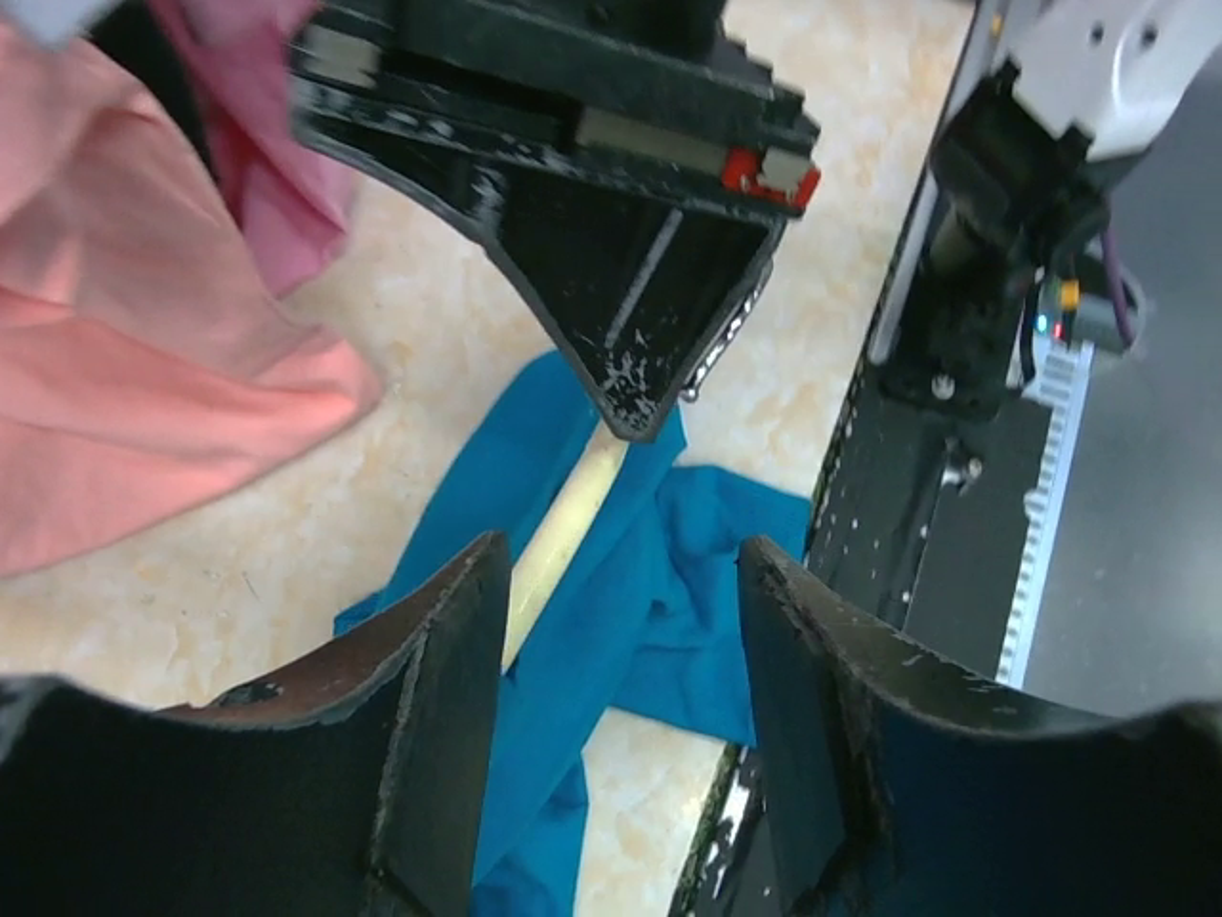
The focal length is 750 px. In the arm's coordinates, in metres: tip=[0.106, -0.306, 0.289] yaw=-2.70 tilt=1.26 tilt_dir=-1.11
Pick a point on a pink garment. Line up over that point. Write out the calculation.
Pink garment: pixel (159, 381)
Going straight down, the gripper lands at: (664, 685)
Error right in the image: about -0.289 m
Error up in the image: about 0.166 m
Image right, in the arm's axes = (cos(yaw), sin(yaw)) = (cos(-2.70), sin(-2.70)) = (-0.904, -0.427)
Image up, in the arm's axes = (-sin(yaw), cos(yaw)) = (0.427, -0.904)
Move = error right * image right + error up * image up = -0.289 * (-0.904, -0.427) + 0.166 * (0.427, -0.904) = (0.332, -0.027) m
New position = tip + move = (0.106, -0.306) + (0.332, -0.027) = (0.438, -0.333) m
Length of the move = sqrt(0.332^2 + (-0.027)^2) = 0.333 m
Lined up already (within 0.02 m)? 0.333 >= 0.02, so no
